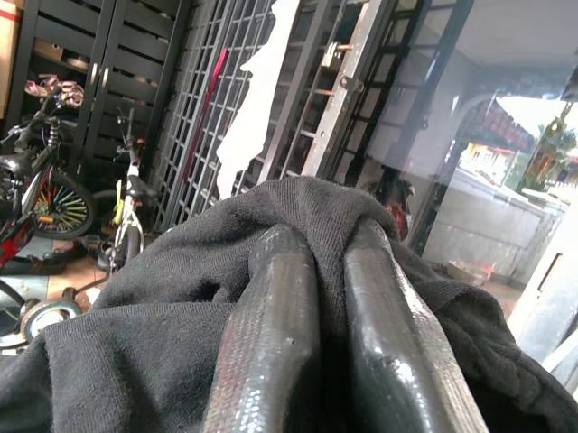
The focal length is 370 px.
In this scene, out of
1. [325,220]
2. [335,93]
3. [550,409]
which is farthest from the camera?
[335,93]

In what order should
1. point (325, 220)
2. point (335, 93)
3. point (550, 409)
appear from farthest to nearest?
1. point (335, 93)
2. point (550, 409)
3. point (325, 220)

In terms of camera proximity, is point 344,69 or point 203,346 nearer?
point 203,346

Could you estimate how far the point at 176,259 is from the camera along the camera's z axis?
11.6 cm

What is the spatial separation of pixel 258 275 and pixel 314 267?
0.01 metres

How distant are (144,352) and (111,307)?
1.34 inches

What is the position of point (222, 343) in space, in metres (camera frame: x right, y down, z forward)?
(-0.011, 0.023, 0.063)

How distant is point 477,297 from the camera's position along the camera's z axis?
0.368 feet

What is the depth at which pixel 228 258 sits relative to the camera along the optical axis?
0.11 metres

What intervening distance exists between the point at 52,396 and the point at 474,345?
0.367 ft

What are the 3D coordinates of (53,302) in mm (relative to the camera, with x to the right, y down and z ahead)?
(-779, 306, 1222)

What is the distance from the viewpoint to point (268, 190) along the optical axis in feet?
0.35

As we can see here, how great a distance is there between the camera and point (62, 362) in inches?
3.62

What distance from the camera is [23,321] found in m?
1.18

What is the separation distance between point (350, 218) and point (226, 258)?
4.0cm

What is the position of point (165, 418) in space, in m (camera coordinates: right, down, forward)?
(-0.028, 0.048, 0.085)

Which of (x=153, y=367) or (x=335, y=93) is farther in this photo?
(x=335, y=93)

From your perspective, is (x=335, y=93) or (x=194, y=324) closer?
(x=194, y=324)

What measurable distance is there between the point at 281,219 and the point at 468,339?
64 millimetres

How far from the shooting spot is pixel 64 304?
1238 mm

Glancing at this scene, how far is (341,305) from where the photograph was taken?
0.07m

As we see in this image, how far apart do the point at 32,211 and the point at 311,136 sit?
1148 millimetres

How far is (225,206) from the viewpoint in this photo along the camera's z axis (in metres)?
0.12
